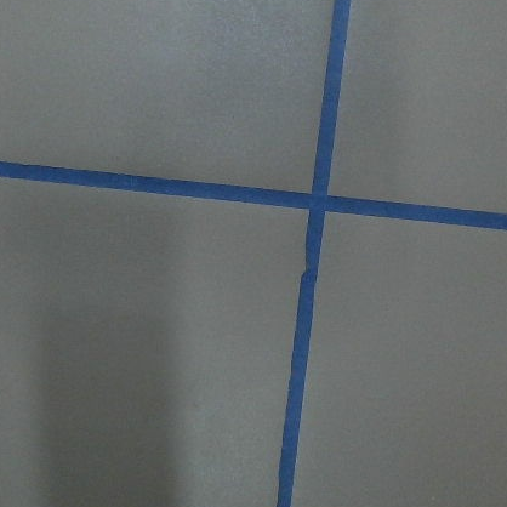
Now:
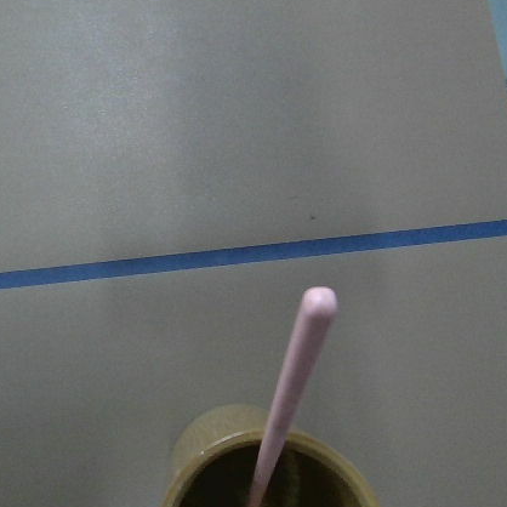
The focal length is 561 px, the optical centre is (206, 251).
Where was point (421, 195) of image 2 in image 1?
out of view
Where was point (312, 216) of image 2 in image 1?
out of view
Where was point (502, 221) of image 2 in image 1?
out of view
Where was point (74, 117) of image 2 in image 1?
out of view
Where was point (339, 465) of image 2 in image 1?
out of view
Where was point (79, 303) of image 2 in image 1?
[495, 251]
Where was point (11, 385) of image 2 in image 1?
[418, 312]
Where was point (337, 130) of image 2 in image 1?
out of view
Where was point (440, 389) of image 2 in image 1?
out of view
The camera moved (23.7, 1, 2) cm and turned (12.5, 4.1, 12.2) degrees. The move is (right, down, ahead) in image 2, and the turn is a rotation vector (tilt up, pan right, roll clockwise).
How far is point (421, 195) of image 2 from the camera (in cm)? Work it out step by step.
Match in image 1: out of view, so can't triangulate
Depth ≈ 35.4 cm
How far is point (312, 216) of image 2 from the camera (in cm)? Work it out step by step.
Match in image 1: out of view, so can't triangulate
Depth ≈ 35.1 cm
